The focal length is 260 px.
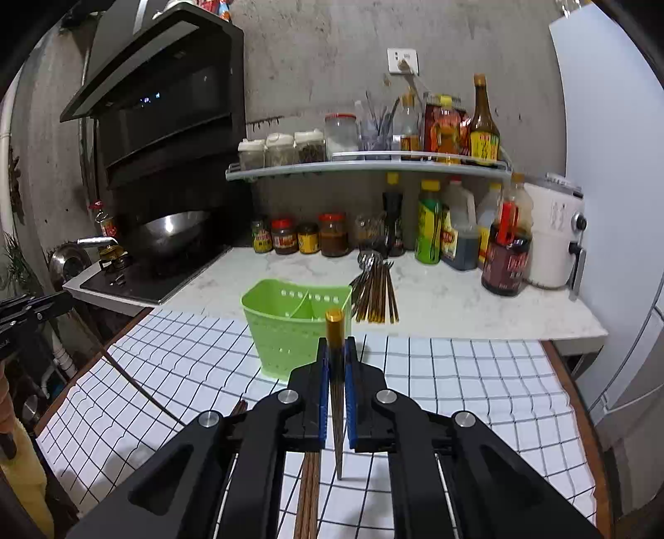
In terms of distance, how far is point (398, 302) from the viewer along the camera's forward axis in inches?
21.70

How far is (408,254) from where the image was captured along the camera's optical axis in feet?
2.584

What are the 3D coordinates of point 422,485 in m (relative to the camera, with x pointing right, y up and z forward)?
(0.017, -0.040, 0.037)

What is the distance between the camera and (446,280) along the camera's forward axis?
2.056ft

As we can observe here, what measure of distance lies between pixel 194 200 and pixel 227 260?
300 millimetres

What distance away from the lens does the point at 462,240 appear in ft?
2.079

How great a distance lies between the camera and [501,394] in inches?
11.77

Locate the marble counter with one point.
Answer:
(457, 307)

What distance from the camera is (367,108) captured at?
1.734 ft

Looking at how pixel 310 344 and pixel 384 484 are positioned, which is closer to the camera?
pixel 384 484

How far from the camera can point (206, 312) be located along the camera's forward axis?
21.69 inches

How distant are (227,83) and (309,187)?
47.3cm

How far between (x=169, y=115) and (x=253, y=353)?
0.923m

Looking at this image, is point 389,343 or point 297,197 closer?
point 389,343

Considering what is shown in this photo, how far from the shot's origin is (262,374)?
383 mm

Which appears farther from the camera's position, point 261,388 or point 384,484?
point 261,388

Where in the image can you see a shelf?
(365, 166)

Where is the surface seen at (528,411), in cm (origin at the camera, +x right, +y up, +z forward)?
(28.3, -18.7, 25.9)

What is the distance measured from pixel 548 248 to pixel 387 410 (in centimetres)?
69.5
